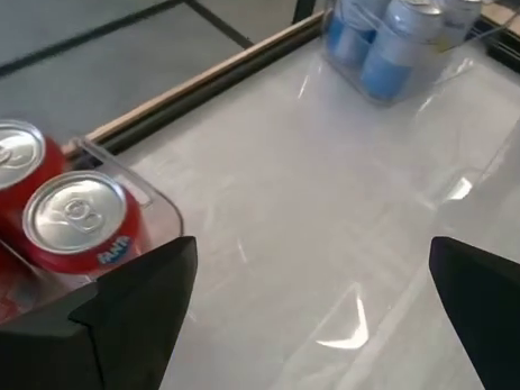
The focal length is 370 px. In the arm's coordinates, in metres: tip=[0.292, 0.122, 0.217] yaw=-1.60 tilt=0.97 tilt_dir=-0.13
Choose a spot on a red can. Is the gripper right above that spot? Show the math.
Red can: pixel (2, 159)
Spot straight below the gripper: (261, 373)
Error right in the picture ≈ -0.173 m
Error up in the picture ≈ 0.096 m
Picture right, in the arm's axes = (cos(yaw), sin(yaw)) = (cos(-1.60), sin(-1.60)) = (-0.029, -1.000)
Picture up, in the arm's axes = (-sin(yaw), cos(yaw)) = (1.000, -0.029)
Move = error right × picture right + error up × picture up = -0.173 × (-0.029, -1.000) + 0.096 × (1.000, -0.029) = (0.101, 0.170) m
New position = tip + move = (0.292, 0.122) + (0.101, 0.170) = (0.393, 0.292) m
Distance to move = √(0.101² + 0.170²) = 0.198 m
Lined up (within 0.02 m)? 0.198 ≥ 0.02, so no
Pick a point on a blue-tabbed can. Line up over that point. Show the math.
Blue-tabbed can: pixel (409, 30)
Spot straight below the gripper: (261, 373)
Error right in the picture ≈ 0.141 m
Error up in the picture ≈ 0.323 m
Picture right, in the arm's axes = (cos(yaw), sin(yaw)) = (cos(-1.60), sin(-1.60)) = (-0.029, -1.000)
Picture up, in the arm's axes = (-sin(yaw), cos(yaw)) = (1.000, -0.029)
Move = error right × picture right + error up × picture up = 0.141 × (-0.029, -1.000) + 0.323 × (1.000, -0.029) = (0.319, -0.150) m
New position = tip + move = (0.292, 0.122) + (0.319, -0.150) = (0.611, -0.028) m
Distance to move = √(0.319² + (-0.150)²) = 0.353 m
Lined up before the move (within 0.02 m)? 0.353 ≥ 0.02, so no
